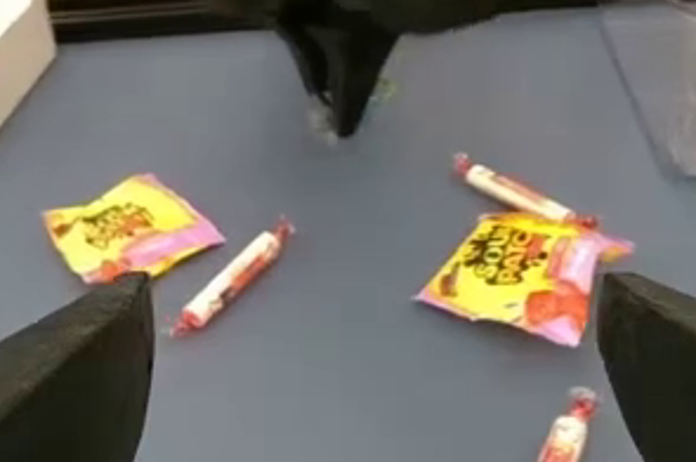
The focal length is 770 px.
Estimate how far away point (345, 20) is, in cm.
37.6
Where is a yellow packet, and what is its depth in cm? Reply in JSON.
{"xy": [138, 229], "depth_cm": 41.0}
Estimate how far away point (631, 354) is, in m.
0.10
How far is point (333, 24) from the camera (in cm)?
38.1
